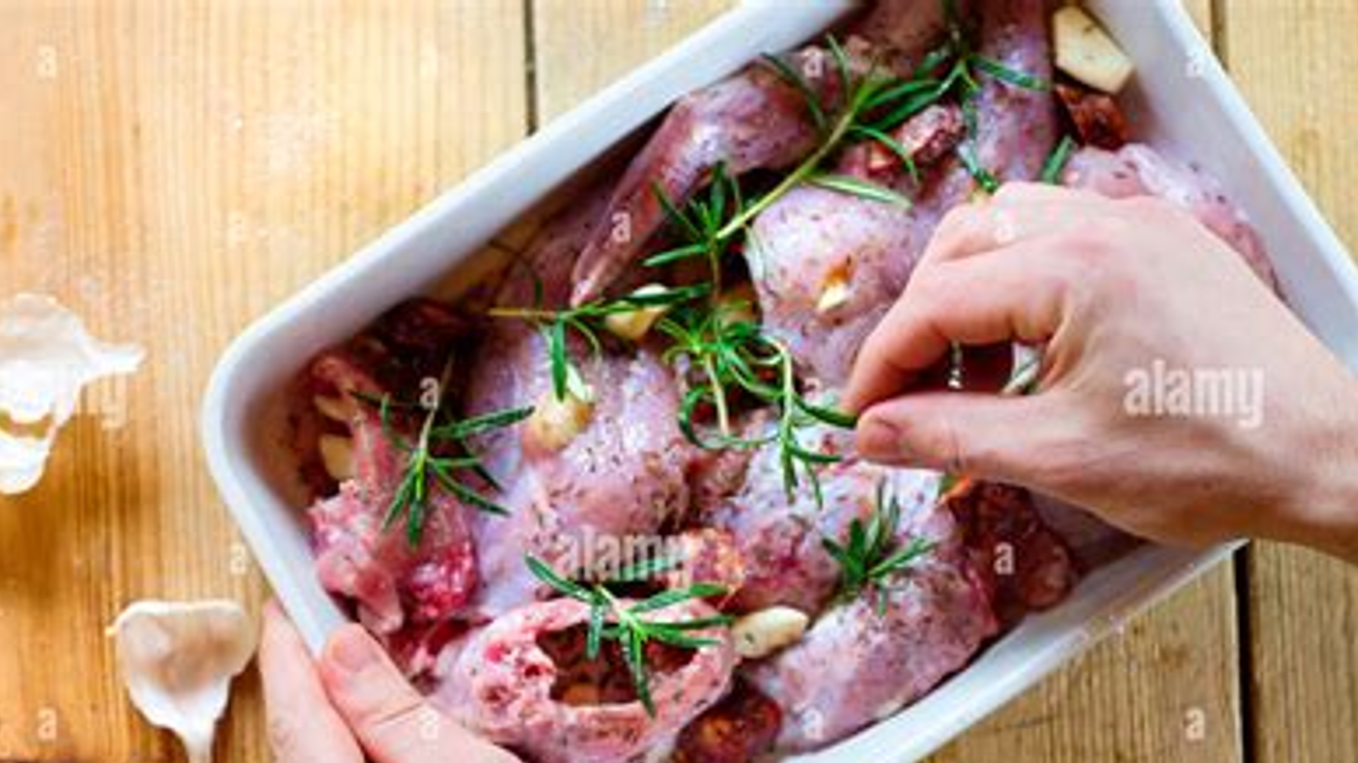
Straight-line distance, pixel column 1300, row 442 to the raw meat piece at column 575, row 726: 223 millimeters.
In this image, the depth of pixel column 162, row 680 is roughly 951 millimeters.
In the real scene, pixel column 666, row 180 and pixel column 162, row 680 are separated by 228 millimeters, point to point.
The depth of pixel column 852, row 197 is 894 millimeters.
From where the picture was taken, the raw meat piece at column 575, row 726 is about 884 millimeters away.
